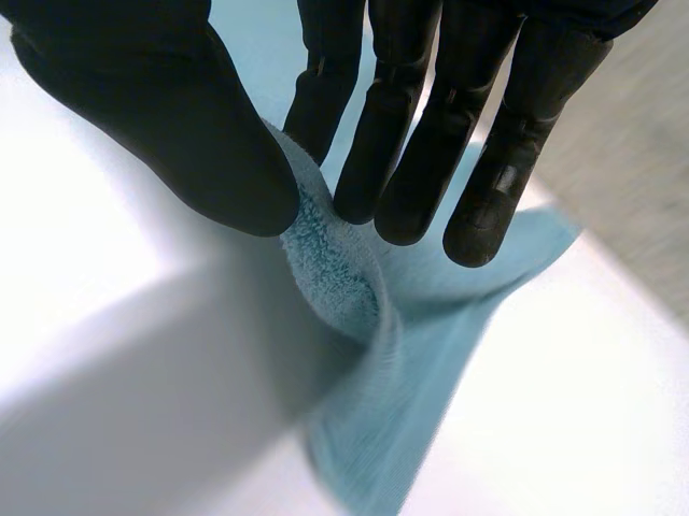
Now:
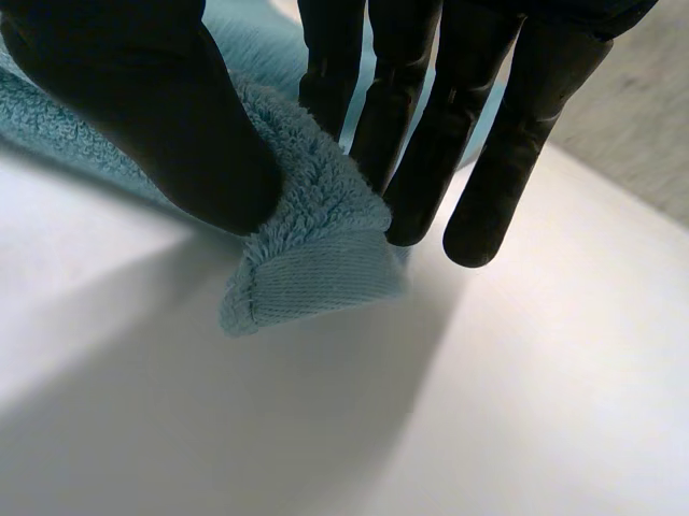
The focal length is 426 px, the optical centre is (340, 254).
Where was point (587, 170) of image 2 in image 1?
[613, 273]
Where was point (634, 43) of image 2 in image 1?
[679, 176]
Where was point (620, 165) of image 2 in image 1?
[644, 273]
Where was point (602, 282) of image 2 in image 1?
[603, 386]
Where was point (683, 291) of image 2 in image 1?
[671, 405]
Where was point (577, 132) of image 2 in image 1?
[612, 236]
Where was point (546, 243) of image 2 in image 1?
[563, 344]
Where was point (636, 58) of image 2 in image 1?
[678, 188]
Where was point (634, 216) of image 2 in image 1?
[645, 325]
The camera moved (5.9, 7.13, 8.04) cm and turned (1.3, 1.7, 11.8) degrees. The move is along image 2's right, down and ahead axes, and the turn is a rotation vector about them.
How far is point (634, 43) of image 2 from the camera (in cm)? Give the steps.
Match in image 1: (679, 176)
Lens distortion: small
Corrected for the turn = (679, 176) rotated by (-1.3, -1.7, -11.8) degrees = (636, 123)
Parallax in y = 123 − 43 = 80 px
Pixels from centre = 123 − 254 = -131 px
Depth = (focal length × move down − pixels from centre × move ahead) ÷ parallax = (426 × 7.13 − (-131) × 8.04) ÷ 80 = (3037.38 − (-1053.24)) ÷ 80 = 4090.62 ÷ 80 = 51.1 cm
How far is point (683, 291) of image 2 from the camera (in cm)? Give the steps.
Match in image 1: (671, 405)
Lens distortion: small
Corrected for the turn = (671, 405) rotated by (-1.3, -1.7, -11.8) degrees = (677, 344)
Parallax in y = 344 − 291 = 53 px
Pixels from centre = 344 − 254 = 90 px
Depth = (focal length × move down − pixels from centre × move ahead) ÷ parallax = (426 × 7.13 − 90 × 8.04) ÷ 53 = (3037.38 − 723.6) ÷ 53 = 2313.78 ÷ 53 = 43.7 cm
